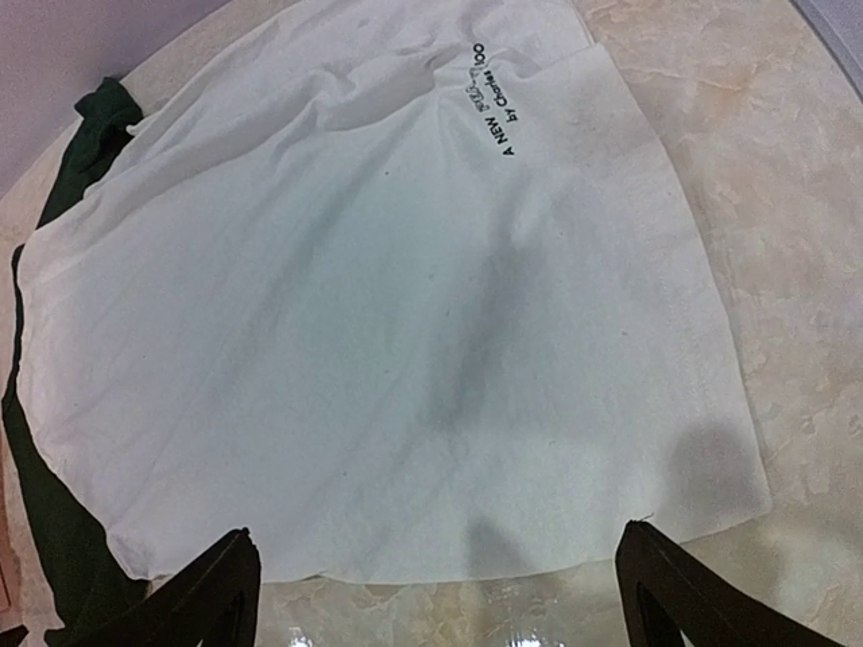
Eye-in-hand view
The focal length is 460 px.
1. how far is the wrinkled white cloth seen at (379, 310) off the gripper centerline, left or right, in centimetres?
2.8 cm left
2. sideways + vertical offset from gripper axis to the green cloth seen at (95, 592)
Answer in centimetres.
25.5 cm left and 19.7 cm down
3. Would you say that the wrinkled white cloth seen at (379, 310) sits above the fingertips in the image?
yes
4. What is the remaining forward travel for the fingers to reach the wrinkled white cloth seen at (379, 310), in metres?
0.152 m
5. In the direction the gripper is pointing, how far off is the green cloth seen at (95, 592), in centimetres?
7.0 cm
